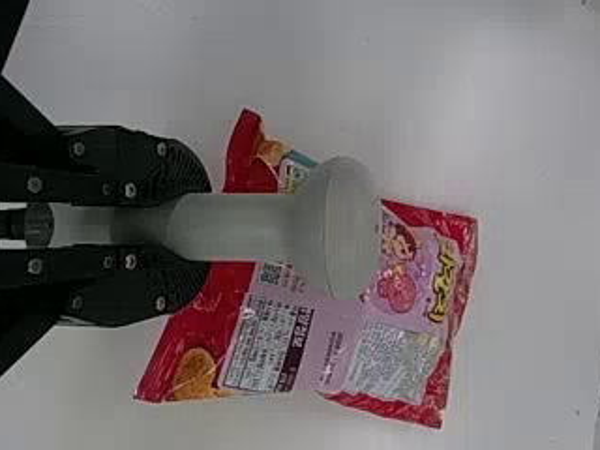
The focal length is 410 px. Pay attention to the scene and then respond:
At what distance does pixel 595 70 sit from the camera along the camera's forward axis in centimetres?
42.4

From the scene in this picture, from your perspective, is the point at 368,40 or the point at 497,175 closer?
the point at 368,40

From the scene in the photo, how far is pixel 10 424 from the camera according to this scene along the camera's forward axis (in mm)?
253

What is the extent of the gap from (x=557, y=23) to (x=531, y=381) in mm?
376

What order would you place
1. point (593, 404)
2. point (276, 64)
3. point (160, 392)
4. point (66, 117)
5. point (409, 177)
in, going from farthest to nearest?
point (593, 404) → point (409, 177) → point (276, 64) → point (66, 117) → point (160, 392)

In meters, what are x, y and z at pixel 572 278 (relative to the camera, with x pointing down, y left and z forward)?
(0.058, -0.293, 0.410)

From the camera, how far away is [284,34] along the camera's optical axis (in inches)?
12.29

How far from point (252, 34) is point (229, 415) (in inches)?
10.93

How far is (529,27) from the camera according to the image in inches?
15.51

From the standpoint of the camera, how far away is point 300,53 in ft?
1.04

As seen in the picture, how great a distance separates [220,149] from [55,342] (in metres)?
0.16

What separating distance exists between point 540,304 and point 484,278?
8.1 cm

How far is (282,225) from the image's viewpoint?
174 mm

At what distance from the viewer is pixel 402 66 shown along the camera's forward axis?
34.7 centimetres

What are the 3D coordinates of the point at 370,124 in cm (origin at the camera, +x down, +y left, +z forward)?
(-8.4, -5.9, 33.6)

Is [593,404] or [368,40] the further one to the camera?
[593,404]

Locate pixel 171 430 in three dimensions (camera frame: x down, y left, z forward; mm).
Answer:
(139, 86, 283)

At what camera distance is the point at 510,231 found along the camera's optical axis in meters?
0.39

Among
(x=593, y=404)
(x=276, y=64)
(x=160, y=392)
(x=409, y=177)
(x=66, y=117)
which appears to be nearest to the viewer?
(x=160, y=392)

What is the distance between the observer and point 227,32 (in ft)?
0.98

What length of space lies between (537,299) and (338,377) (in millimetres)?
259

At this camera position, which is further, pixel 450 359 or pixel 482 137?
pixel 482 137

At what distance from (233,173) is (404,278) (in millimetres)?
133
